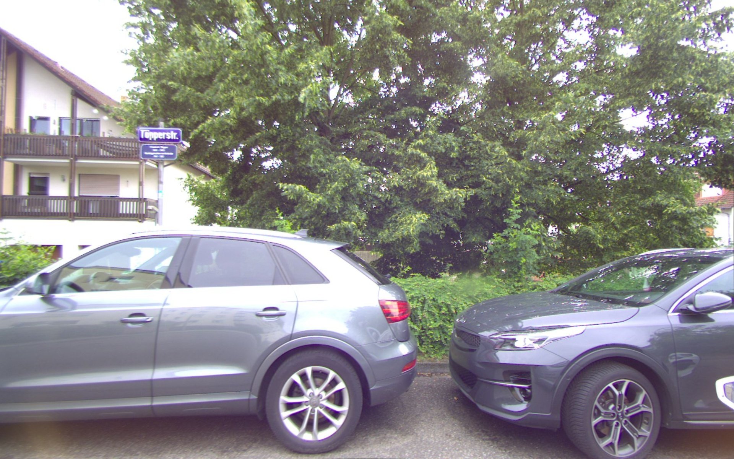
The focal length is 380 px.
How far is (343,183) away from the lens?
223 inches

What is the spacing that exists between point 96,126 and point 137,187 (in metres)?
4.52

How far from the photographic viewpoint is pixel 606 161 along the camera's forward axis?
8779mm

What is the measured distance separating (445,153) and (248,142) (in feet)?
11.8

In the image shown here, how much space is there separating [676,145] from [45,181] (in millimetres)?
26233

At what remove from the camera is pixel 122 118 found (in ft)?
24.8

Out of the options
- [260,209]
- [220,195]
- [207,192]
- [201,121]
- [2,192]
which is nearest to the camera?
[201,121]

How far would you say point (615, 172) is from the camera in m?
8.65

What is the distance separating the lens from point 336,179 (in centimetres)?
550

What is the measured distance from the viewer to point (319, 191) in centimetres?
618

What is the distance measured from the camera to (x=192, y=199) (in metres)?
11.2

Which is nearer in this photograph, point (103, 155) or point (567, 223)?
point (567, 223)

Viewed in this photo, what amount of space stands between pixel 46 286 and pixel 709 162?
31.8ft

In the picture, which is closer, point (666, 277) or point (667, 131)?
point (666, 277)

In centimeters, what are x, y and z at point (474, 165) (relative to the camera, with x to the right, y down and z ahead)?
(204, -126, 738)

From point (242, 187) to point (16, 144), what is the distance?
587 inches

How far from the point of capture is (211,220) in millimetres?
10693

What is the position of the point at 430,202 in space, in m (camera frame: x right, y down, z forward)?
(0.98, -0.45, 6.07)

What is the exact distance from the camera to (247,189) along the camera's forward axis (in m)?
10.2

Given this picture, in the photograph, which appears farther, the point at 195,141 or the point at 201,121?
the point at 195,141

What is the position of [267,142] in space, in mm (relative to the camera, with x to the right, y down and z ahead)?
(-1562, -1312, 5750)

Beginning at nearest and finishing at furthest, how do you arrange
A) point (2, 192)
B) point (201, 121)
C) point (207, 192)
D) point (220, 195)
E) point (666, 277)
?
point (666, 277) < point (201, 121) < point (207, 192) < point (220, 195) < point (2, 192)

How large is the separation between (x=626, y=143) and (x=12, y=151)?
78.7 feet
